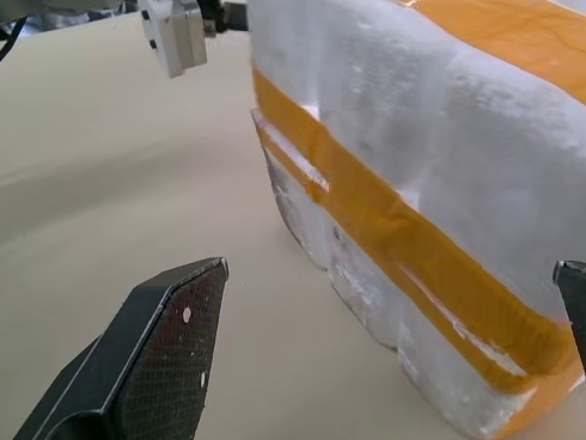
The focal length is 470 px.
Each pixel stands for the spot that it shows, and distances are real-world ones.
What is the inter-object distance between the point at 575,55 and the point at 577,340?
0.085m

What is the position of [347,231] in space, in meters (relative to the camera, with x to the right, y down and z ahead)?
(0.030, 0.006, 0.259)

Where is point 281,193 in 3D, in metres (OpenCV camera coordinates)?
(-0.007, -0.018, 0.329)

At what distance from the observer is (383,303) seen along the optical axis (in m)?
0.257

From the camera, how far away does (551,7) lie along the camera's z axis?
0.507 ft

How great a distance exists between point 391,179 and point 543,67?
0.079m

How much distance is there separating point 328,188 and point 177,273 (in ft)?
0.574

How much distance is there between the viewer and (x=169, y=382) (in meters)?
0.072

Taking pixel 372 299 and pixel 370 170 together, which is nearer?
pixel 370 170

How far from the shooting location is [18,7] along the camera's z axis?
0.335 m

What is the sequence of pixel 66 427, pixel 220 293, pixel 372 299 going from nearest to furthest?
pixel 66 427, pixel 220 293, pixel 372 299

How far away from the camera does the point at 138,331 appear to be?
69 millimetres

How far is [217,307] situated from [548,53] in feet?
0.384

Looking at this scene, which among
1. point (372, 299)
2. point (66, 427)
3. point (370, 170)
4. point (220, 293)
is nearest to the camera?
point (66, 427)

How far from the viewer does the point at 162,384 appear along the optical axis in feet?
0.228

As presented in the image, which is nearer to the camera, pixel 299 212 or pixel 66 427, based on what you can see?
pixel 66 427

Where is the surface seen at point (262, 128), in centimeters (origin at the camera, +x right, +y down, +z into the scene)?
(-1.9, -5.7, 30.3)

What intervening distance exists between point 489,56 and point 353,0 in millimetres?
68

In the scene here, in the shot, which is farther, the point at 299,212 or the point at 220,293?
the point at 299,212

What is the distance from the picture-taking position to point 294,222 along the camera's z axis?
33.4 cm

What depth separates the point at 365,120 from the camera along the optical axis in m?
0.198

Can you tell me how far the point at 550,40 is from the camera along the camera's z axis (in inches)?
5.45

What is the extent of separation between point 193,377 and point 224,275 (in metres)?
0.027
